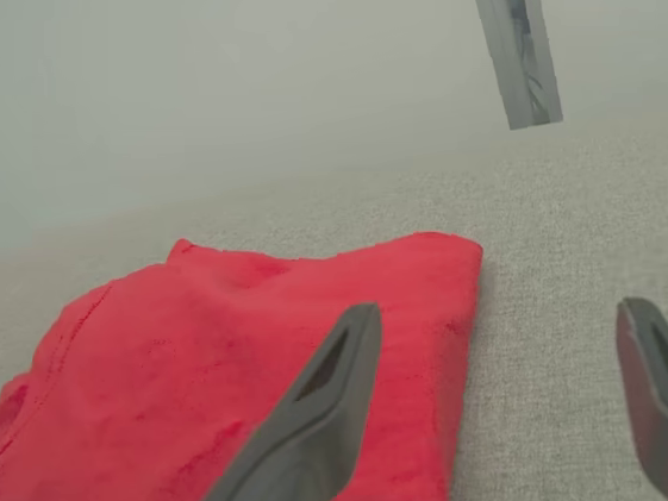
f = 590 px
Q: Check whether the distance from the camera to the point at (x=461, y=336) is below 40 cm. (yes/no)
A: Yes
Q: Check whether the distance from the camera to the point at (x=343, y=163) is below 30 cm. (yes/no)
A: No
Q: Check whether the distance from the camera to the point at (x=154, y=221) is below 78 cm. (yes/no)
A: Yes
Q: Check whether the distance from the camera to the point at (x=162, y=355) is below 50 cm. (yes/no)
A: Yes
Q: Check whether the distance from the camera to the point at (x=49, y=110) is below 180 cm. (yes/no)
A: Yes
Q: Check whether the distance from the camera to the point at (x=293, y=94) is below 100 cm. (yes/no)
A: Yes
